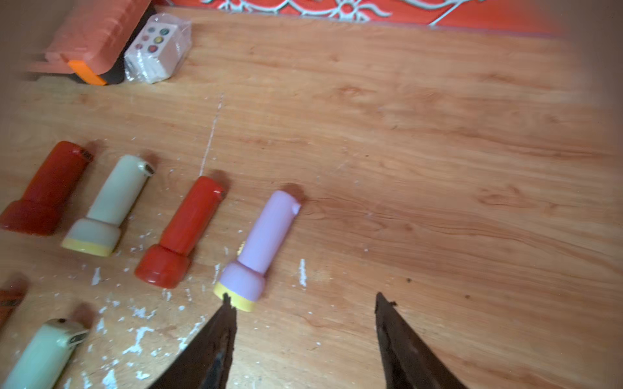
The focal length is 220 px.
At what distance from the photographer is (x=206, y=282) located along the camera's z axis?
10.19 inches

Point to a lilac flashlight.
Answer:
[266, 235]

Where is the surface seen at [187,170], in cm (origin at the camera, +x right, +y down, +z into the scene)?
(-17.1, -2.6, 31.8)

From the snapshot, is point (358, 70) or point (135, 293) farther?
point (358, 70)

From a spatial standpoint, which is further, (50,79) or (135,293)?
(50,79)

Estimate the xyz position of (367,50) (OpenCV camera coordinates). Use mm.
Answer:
(108, -226, 378)

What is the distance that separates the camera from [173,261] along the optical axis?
23.7cm

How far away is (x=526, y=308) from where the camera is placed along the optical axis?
0.737 ft

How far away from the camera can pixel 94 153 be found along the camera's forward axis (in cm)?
34.1

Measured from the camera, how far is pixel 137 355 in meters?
0.24

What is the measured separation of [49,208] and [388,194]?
1.453 ft

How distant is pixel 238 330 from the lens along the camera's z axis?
0.779ft

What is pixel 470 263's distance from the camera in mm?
244

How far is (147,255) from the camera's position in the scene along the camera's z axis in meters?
0.23

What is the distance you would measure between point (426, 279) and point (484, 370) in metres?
0.09

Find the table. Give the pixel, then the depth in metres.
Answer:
(438, 134), 0.306 metres

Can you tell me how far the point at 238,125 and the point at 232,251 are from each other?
0.587 feet

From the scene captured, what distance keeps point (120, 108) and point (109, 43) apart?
0.10 m

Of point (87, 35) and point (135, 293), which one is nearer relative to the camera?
point (135, 293)
